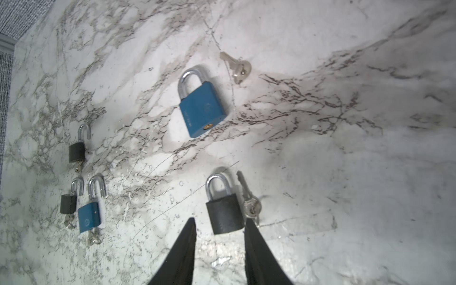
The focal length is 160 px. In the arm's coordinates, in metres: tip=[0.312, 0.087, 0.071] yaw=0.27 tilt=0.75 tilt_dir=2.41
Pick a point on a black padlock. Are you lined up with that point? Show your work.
Black padlock: pixel (224, 209)
Spot straight below the gripper: (248, 204)
Gap right in the picture ≈ -0.021 m
Gap up in the picture ≈ -0.005 m
Picture right, in the arm's axes = (cos(yaw), sin(yaw)) = (cos(0.27), sin(0.27)) = (0.964, 0.267)
Picture up, in the arm's axes = (-sin(yaw), cos(yaw)) = (-0.267, 0.964)
Move = gap right × picture right + gap up × picture up = -0.021 × (0.964, 0.267) + (-0.005) × (-0.267, 0.964) = (-0.019, -0.010) m
New position = tip + move = (0.312, 0.087) + (-0.019, -0.010) = (0.293, 0.077) m
Length of the move = √((-0.019)² + (-0.010)²) = 0.021 m
Lined up (within 0.02 m)? 0.021 ≥ 0.02, so no
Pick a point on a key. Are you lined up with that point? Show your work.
Key: pixel (241, 66)
Spot straight below the gripper: (248, 204)
Gap right in the picture ≈ 0.000 m
Gap up in the picture ≈ 0.123 m
Picture right, in the arm's axes = (cos(yaw), sin(yaw)) = (cos(0.27), sin(0.27)) = (0.964, 0.267)
Picture up, in the arm's axes = (-sin(yaw), cos(yaw)) = (-0.267, 0.964)
Move = gap right × picture right + gap up × picture up = 0.000 × (0.964, 0.267) + 0.123 × (-0.267, 0.964) = (-0.033, 0.119) m
New position = tip + move = (0.312, 0.087) + (-0.033, 0.119) = (0.279, 0.206) m
Length of the move = √((-0.033)² + 0.119²) = 0.123 m
Lined up (within 0.02 m)? 0.123 ≥ 0.02, so no
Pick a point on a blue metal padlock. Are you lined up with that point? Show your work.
Blue metal padlock: pixel (203, 113)
Spot straight below the gripper: (248, 204)
Gap right in the picture ≈ -0.038 m
Gap up in the picture ≈ 0.081 m
Picture right, in the arm's axes = (cos(yaw), sin(yaw)) = (cos(0.27), sin(0.27)) = (0.964, 0.267)
Picture up, in the arm's axes = (-sin(yaw), cos(yaw)) = (-0.267, 0.964)
Move = gap right × picture right + gap up × picture up = -0.038 × (0.964, 0.267) + 0.081 × (-0.267, 0.964) = (-0.058, 0.068) m
New position = tip + move = (0.312, 0.087) + (-0.058, 0.068) = (0.254, 0.155) m
Length of the move = √((-0.058)² + 0.068²) = 0.089 m
Lined up (within 0.02 m)? 0.089 ≥ 0.02, so no
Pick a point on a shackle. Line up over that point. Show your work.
Shackle: pixel (195, 70)
Spot straight below the gripper: (248, 204)
Gap right in the picture ≈ -0.051 m
Gap up in the picture ≈ 0.129 m
Picture right, in the arm's axes = (cos(yaw), sin(yaw)) = (cos(0.27), sin(0.27)) = (0.964, 0.267)
Picture up, in the arm's axes = (-sin(yaw), cos(yaw)) = (-0.267, 0.964)
Move = gap right × picture right + gap up × picture up = -0.051 × (0.964, 0.267) + 0.129 × (-0.267, 0.964) = (-0.084, 0.111) m
New position = tip + move = (0.312, 0.087) + (-0.084, 0.111) = (0.228, 0.198) m
Length of the move = √((-0.084)² + 0.111²) = 0.139 m
Already lined up (within 0.02 m)? 0.139 ≥ 0.02, so no
